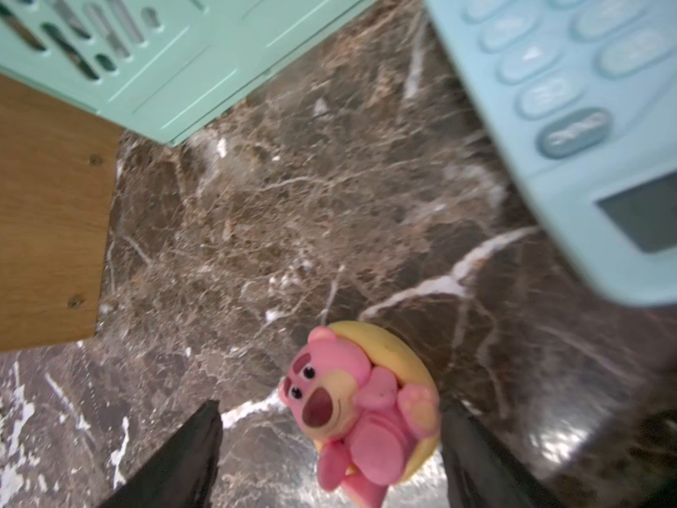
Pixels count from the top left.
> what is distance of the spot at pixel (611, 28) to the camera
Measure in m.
Estimated at 0.087 meters.
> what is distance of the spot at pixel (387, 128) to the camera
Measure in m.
Estimated at 0.134 meters.
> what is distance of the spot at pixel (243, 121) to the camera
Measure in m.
Estimated at 0.168 meters.
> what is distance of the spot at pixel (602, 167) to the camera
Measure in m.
Estimated at 0.082 meters.
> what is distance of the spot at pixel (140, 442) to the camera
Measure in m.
Estimated at 0.185 meters.
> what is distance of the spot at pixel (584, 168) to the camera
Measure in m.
Estimated at 0.084 meters.
